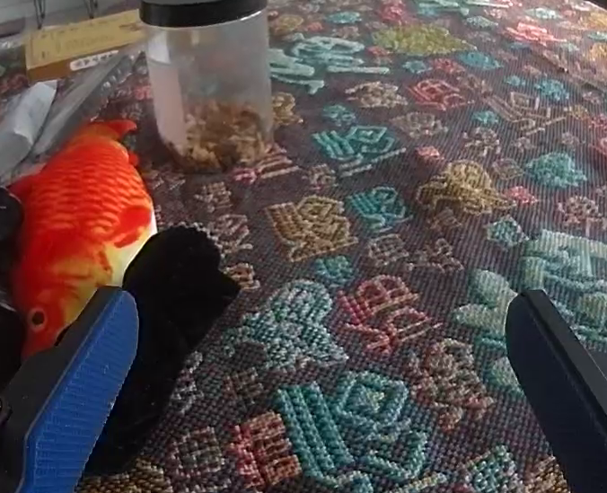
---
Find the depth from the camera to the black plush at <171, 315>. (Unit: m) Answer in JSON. {"estimate_m": 0.235}
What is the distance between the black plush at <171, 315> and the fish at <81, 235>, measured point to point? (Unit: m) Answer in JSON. {"estimate_m": 0.071}
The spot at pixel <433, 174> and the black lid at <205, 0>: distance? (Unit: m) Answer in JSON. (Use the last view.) {"estimate_m": 0.182}
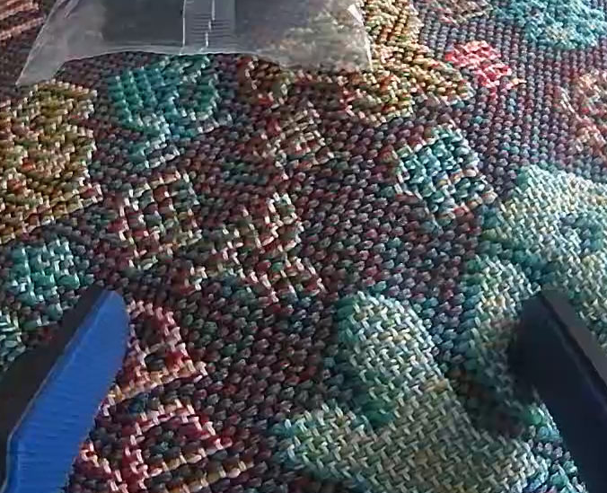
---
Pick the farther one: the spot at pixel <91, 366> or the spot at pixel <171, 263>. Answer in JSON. {"estimate": "spot at pixel <171, 263>"}
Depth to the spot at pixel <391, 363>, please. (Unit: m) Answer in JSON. {"estimate_m": 0.115}
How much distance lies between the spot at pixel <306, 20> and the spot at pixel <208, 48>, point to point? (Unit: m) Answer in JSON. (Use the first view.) {"estimate_m": 0.331}
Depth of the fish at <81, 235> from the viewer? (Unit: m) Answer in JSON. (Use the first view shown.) {"estimate_m": 0.265}
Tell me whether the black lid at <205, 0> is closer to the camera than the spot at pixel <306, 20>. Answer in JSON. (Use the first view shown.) {"estimate": true}
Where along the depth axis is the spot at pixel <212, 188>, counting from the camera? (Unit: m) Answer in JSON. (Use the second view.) {"estimate_m": 0.138}
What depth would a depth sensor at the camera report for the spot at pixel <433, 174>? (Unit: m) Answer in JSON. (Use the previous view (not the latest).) {"estimate_m": 0.354}
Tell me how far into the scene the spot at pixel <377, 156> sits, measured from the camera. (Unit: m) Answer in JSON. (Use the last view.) {"estimate_m": 0.138}
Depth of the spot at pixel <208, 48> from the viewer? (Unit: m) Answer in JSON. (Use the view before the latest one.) {"estimate_m": 0.324}
